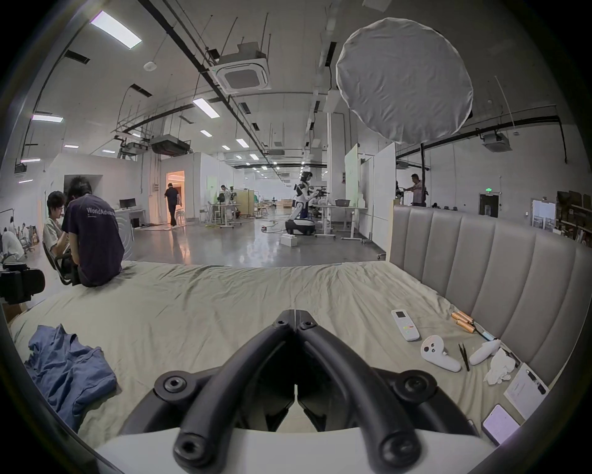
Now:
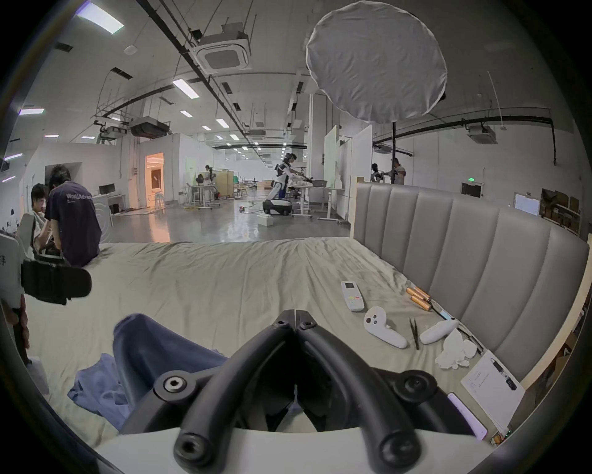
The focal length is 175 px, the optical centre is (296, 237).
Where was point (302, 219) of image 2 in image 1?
[326, 239]
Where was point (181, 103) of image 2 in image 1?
[201, 123]
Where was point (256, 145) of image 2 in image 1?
[275, 165]
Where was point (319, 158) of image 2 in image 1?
[339, 177]
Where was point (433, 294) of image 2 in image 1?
[476, 317]
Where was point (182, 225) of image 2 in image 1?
[202, 243]
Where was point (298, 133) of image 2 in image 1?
[317, 152]
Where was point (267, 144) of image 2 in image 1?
[286, 163]
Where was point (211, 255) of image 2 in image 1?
[248, 282]
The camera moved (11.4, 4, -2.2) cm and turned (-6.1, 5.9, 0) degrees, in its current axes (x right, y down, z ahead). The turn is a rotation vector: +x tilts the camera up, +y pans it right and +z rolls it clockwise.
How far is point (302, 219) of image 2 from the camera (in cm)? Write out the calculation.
Same point in image 1: (326, 239)
Lens distortion: small
Without the rotation = (326, 239) rotated by (6.1, -5.9, 0) degrees = (308, 220)
Parallax in x = 308 − 302 = 6 px, too small to triangulate
Estimated depth ≈ 386.5 cm
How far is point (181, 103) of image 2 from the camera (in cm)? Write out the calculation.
Same point in image 1: (201, 123)
Lens distortion: too large to triangulate
Estimated depth ≈ 451.1 cm
